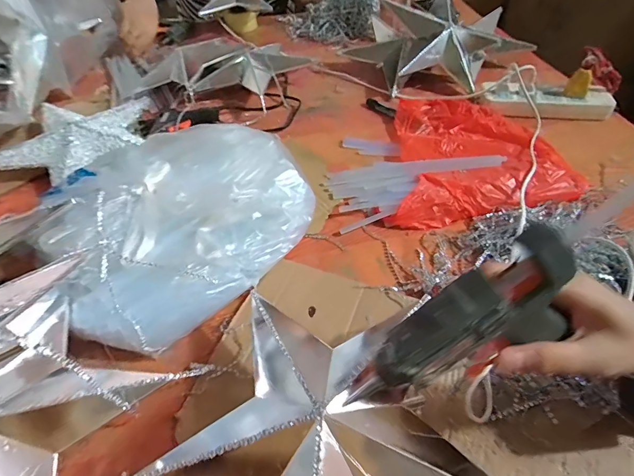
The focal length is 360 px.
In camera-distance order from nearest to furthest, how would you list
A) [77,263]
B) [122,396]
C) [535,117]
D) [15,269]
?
1. [122,396]
2. [77,263]
3. [15,269]
4. [535,117]

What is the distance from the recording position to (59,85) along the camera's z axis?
0.74m

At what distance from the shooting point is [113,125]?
24.12 inches

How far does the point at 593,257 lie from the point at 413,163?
269 mm

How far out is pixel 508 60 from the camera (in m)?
0.90

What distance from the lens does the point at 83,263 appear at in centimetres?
37.0

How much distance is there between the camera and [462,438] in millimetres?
312

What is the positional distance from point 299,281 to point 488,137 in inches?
16.27

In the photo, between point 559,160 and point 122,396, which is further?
point 559,160

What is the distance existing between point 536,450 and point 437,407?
8.6 cm

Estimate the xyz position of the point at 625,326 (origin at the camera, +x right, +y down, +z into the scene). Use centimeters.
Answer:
(17.5, 5.0, 19.5)

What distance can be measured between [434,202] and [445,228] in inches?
1.51

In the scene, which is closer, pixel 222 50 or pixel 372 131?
pixel 372 131

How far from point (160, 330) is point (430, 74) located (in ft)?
2.37

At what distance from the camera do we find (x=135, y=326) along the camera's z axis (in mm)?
362

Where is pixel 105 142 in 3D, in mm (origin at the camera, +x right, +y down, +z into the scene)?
(-322, -146, 580)

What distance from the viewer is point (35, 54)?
63.1cm

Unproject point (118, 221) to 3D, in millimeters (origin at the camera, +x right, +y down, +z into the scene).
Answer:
(-207, -17, 396)

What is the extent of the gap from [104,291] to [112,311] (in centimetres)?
2.2

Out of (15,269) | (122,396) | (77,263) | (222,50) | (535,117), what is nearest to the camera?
(122,396)

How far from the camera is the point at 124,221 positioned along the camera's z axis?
0.40 m

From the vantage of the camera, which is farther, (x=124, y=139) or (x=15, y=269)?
(x=124, y=139)

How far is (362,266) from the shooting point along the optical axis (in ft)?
1.49
